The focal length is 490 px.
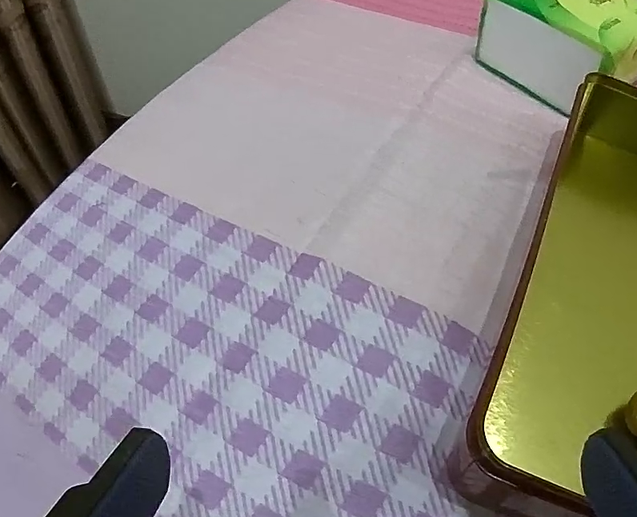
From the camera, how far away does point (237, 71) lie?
338 millimetres

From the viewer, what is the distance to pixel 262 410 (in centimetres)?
19.0

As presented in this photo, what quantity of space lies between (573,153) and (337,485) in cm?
22.8

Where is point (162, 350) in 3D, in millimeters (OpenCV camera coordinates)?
(-71, 40, 210)

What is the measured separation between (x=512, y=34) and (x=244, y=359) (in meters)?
0.26

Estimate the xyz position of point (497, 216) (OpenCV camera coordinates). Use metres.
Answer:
(0.091, -0.022, 0.241)

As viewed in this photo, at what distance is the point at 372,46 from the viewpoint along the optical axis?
0.35m

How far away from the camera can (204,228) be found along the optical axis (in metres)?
0.25

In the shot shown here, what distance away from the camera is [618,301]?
0.20 meters

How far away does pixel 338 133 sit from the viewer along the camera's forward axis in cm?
28.6

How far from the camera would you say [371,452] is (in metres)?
0.18

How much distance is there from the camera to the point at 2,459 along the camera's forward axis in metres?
0.18

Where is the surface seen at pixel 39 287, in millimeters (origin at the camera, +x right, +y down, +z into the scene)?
(-152, 13, 237)

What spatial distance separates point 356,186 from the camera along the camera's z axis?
259mm

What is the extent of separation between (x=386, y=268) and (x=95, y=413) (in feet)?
0.49

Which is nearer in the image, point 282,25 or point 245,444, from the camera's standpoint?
point 245,444

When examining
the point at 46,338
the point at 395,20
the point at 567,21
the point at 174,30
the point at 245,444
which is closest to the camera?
the point at 245,444

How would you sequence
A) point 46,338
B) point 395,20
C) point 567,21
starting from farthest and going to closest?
point 395,20 → point 567,21 → point 46,338

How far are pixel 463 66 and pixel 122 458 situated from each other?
0.33 metres

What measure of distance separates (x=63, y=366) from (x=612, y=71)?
351mm

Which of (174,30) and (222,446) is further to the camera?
(174,30)

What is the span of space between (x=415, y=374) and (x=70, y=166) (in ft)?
3.45

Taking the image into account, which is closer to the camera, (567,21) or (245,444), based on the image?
(245,444)
